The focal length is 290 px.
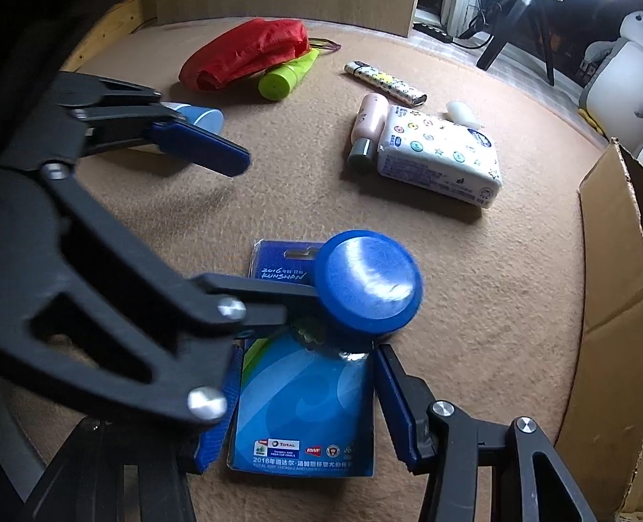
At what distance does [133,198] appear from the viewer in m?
0.17

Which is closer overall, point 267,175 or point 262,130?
point 267,175

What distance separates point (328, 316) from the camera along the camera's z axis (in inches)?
4.28

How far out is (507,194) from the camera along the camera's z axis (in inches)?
6.84

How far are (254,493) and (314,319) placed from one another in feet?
0.27

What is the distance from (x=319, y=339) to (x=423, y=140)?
123mm

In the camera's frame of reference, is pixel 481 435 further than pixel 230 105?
No

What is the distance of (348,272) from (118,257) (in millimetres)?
81

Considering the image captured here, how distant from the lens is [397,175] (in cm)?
16.4

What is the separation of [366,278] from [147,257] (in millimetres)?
78

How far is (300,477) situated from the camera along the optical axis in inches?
3.85

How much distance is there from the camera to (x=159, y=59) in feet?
0.97

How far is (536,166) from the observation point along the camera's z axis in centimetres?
19.3

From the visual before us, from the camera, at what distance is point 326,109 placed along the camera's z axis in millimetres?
210

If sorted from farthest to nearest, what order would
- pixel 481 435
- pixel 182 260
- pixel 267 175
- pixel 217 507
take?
pixel 267 175 → pixel 182 260 → pixel 217 507 → pixel 481 435

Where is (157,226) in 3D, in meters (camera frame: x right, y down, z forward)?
(-0.098, -0.022, 0.156)

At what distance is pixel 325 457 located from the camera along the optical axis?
92 mm

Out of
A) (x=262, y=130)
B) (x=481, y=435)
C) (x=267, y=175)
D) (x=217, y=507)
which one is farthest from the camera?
(x=262, y=130)

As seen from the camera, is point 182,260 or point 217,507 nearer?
point 217,507

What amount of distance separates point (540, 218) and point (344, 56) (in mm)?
251

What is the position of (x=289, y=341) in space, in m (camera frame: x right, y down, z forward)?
(-0.012, 0.031, 0.112)

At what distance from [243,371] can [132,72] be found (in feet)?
1.39

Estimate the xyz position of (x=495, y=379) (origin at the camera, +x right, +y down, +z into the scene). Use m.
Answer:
(0.086, 0.056, 0.117)
